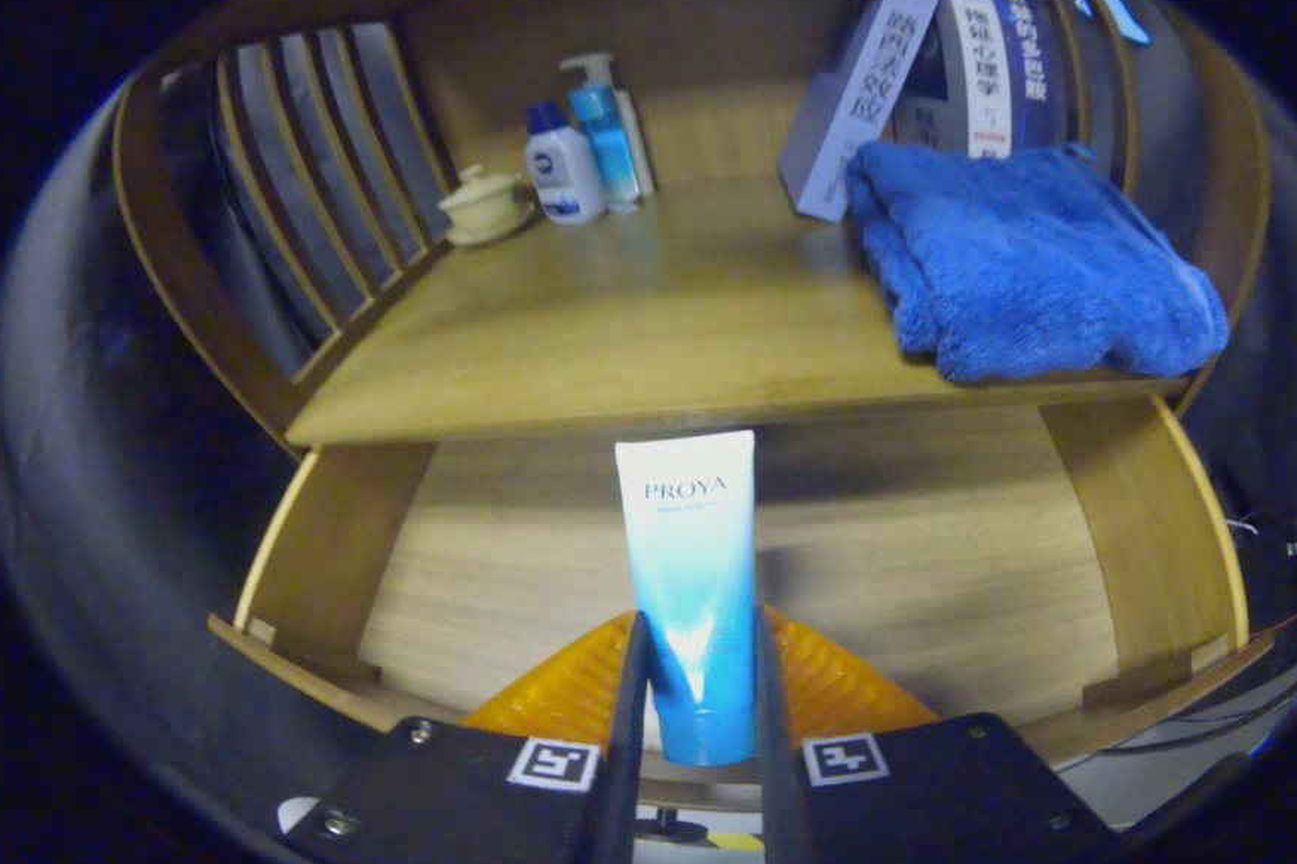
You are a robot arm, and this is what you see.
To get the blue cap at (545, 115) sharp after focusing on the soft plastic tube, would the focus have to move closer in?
no

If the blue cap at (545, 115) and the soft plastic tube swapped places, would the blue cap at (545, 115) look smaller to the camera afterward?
no

